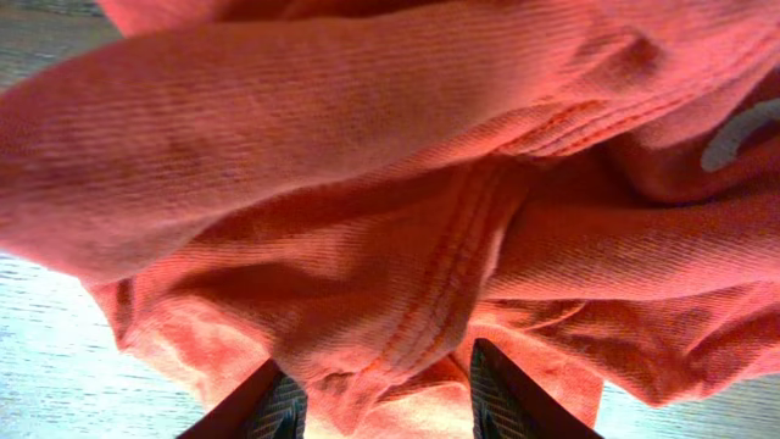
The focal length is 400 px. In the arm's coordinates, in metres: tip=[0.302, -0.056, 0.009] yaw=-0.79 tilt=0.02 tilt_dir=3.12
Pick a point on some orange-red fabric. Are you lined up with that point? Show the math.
Orange-red fabric: pixel (367, 221)
Where the gripper would land: (389, 320)
Gap right in the image ~ -0.005 m
Gap up in the image ~ 0.036 m
Image right, in the arm's axes = (cos(yaw), sin(yaw)) = (cos(-0.79), sin(-0.79)) = (0.704, -0.710)
Image up, in the arm's axes = (-sin(yaw), cos(yaw)) = (0.710, 0.704)
Move = gap right * image right + gap up * image up = -0.005 * (0.704, -0.710) + 0.036 * (0.710, 0.704) = (0.022, 0.029) m
Goal = tip + move = (0.302, -0.056) + (0.022, 0.029) = (0.324, -0.027) m
Distance to move = sqrt(0.022**2 + 0.029**2) = 0.036 m
Lined up (within 0.02 m)? 0.036 >= 0.02, so no
